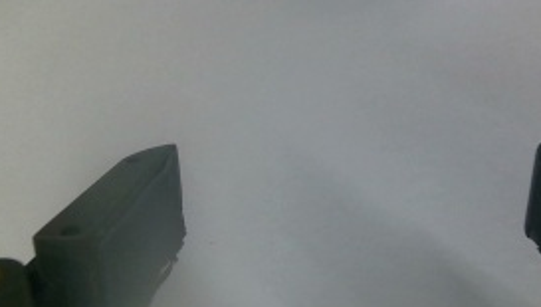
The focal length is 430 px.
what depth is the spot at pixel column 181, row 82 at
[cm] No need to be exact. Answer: Somewhere near 20cm.
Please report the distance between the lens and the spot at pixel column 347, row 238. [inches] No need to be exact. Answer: I'd estimate 6in.
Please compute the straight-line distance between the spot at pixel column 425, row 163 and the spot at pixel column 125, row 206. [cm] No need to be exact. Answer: Straight line: 11cm.
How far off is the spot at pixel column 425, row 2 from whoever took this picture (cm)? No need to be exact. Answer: About 19cm from the camera.
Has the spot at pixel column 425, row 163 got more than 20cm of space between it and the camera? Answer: no
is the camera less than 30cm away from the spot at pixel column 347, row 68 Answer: yes
